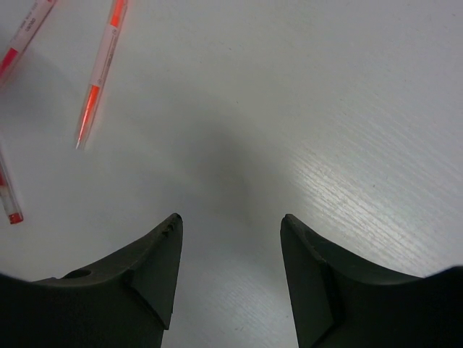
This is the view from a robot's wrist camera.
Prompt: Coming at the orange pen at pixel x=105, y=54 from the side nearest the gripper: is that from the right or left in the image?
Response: right

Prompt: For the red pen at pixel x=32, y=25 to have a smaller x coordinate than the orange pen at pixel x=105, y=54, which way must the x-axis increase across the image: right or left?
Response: right

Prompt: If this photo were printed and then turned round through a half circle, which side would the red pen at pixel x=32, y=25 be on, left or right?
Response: right

